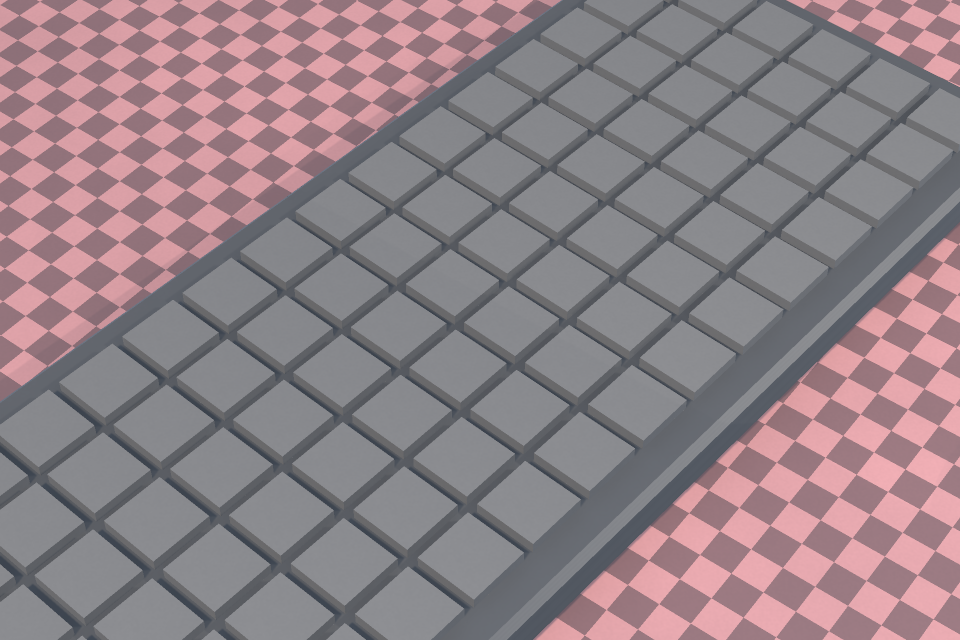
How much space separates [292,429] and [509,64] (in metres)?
0.14

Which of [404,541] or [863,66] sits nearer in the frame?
[404,541]

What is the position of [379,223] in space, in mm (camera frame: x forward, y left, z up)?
(463, 25, 24)

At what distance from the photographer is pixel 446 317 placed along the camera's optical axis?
1.446ft

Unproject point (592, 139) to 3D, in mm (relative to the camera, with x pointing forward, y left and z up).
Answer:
(481, -29, 47)

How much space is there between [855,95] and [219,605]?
0.743ft

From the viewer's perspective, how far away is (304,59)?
0.53 meters

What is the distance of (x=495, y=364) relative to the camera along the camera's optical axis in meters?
0.43

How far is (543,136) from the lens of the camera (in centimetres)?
48.1

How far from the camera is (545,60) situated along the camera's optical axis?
50.3 cm

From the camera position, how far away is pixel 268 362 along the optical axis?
432 mm

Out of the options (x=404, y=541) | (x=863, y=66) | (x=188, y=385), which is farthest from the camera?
(x=863, y=66)

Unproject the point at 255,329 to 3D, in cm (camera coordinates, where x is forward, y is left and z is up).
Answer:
(43.5, 5.3, -0.2)

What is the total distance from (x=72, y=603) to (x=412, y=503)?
0.07 meters

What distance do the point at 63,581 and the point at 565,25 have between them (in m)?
0.22

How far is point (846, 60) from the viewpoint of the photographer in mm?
503

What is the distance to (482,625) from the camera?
38.2 centimetres

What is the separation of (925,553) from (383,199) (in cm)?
15.9

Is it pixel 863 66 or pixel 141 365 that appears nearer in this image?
pixel 141 365

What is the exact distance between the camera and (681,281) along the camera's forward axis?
0.45 m

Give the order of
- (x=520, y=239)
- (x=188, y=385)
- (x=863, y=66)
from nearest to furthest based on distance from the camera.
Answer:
(x=188, y=385) < (x=520, y=239) < (x=863, y=66)

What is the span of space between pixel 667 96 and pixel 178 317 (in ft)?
0.48
